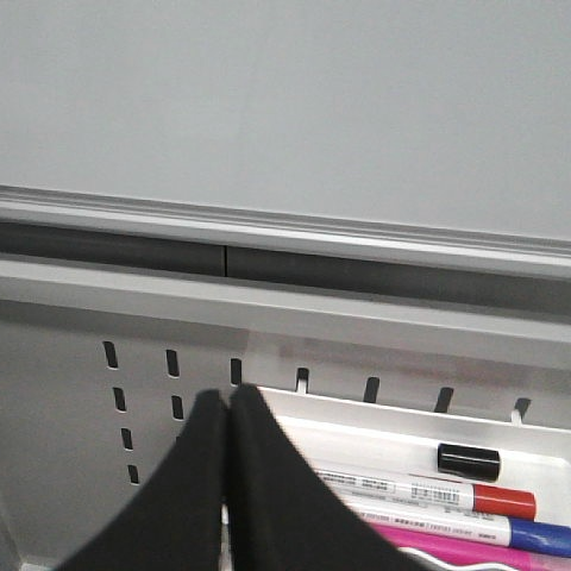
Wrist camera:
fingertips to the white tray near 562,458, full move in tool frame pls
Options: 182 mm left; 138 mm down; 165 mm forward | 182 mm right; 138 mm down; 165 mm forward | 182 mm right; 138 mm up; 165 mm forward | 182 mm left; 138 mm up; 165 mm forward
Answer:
182 mm right; 138 mm down; 165 mm forward
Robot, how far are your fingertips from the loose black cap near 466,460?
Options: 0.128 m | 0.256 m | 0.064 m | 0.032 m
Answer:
0.256 m
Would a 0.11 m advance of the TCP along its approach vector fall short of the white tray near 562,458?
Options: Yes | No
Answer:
Yes
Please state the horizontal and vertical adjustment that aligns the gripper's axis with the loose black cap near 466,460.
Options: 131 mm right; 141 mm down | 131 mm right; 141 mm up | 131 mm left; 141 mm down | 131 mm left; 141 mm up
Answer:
131 mm right; 141 mm down
